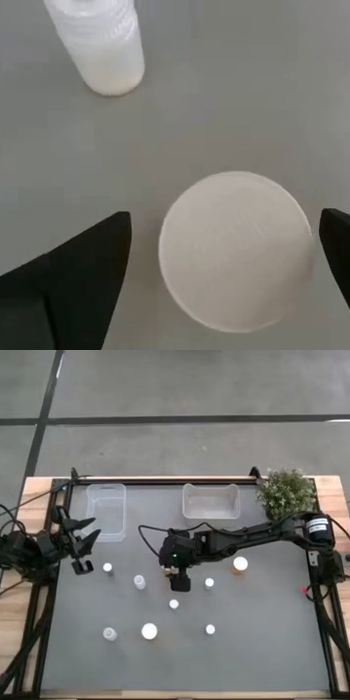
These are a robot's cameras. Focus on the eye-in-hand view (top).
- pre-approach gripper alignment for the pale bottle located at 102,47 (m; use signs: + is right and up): -0.051, +0.058
